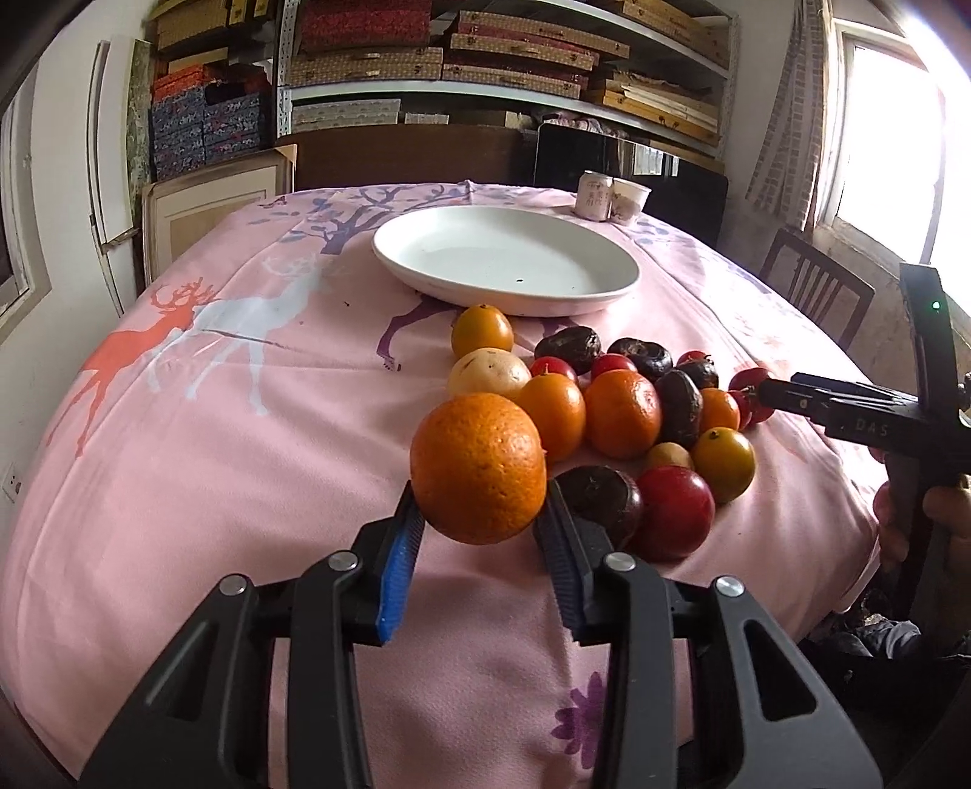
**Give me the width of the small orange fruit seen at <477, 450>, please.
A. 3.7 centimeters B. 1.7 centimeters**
A

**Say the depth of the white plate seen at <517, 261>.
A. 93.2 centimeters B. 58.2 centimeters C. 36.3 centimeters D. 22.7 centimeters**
C

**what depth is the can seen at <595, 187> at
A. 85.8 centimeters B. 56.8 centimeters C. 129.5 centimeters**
B

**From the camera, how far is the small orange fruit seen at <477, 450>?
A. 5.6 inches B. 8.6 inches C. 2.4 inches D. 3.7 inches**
D

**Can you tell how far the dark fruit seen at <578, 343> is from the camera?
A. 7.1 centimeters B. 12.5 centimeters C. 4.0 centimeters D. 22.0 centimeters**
D

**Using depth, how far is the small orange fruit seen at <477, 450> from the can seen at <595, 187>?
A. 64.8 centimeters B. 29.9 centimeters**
A

